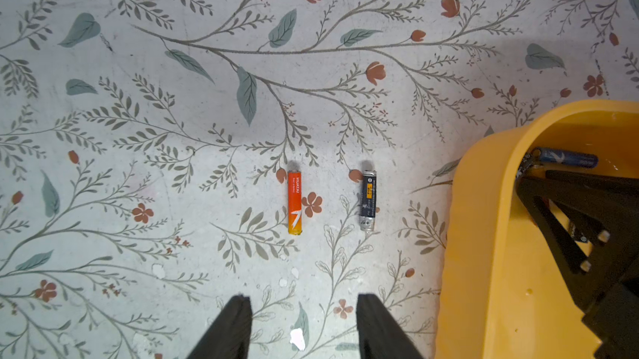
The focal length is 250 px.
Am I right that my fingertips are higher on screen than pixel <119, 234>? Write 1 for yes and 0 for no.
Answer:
0
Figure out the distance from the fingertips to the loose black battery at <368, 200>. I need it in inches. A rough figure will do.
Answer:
4
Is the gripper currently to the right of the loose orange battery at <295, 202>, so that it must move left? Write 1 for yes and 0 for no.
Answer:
1
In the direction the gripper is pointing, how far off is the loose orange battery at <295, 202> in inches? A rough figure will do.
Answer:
4
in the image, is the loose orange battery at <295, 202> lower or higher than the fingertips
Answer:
higher
